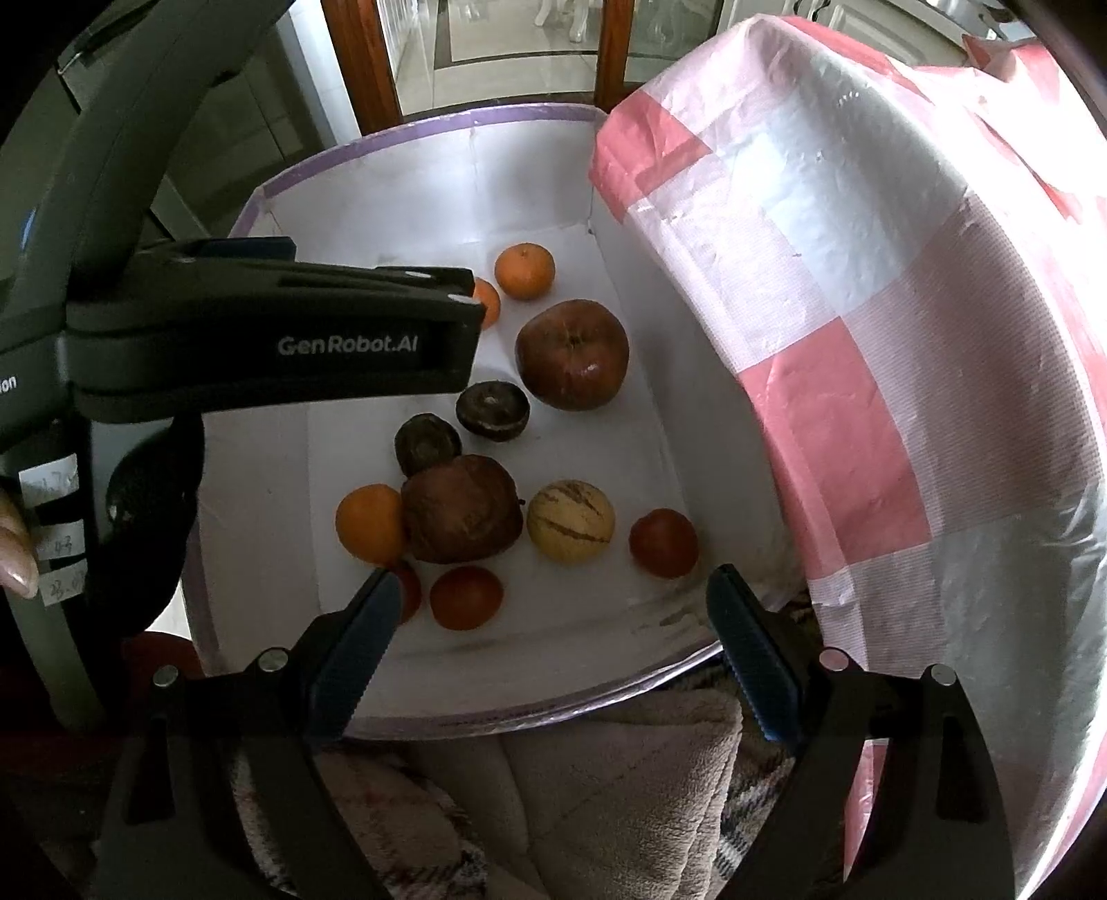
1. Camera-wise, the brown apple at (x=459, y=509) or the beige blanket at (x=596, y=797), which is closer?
The beige blanket
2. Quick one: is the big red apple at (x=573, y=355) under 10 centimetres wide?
Yes
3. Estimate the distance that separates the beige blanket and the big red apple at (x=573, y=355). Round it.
22 centimetres
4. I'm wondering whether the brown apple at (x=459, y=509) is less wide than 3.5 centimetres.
No
